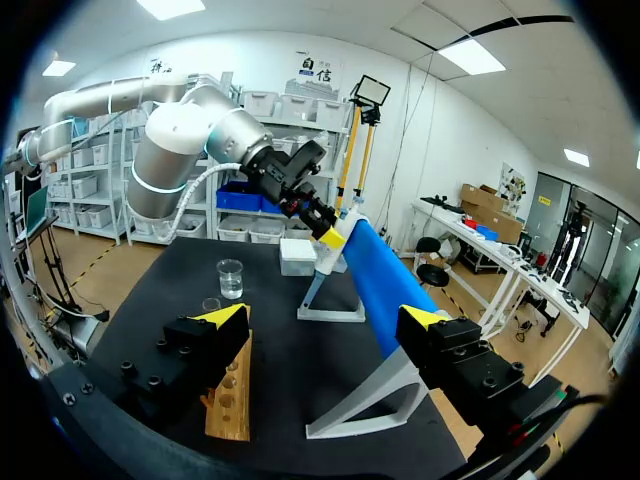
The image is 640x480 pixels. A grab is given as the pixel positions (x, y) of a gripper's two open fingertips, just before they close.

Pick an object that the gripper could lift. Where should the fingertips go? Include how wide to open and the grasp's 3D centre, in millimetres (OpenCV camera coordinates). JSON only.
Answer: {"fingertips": [[213, 276], [246, 274]], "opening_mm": 85, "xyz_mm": [-232, 105, 479]}

